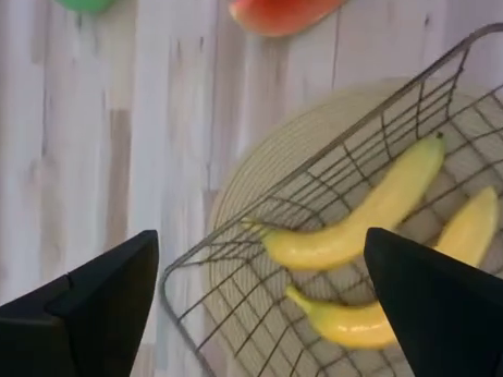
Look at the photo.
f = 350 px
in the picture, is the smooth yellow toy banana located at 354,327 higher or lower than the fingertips Lower.
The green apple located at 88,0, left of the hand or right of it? Left.
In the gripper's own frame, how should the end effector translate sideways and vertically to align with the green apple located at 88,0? Left 15.9 cm; up 11.2 cm.
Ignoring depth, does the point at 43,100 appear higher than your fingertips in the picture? Yes.
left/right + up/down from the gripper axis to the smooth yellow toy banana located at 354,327 Right 9.8 cm; down 16.4 cm.
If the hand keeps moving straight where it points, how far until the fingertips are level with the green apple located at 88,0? 31.5 cm.
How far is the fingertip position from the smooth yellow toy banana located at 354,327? 24.1 cm.
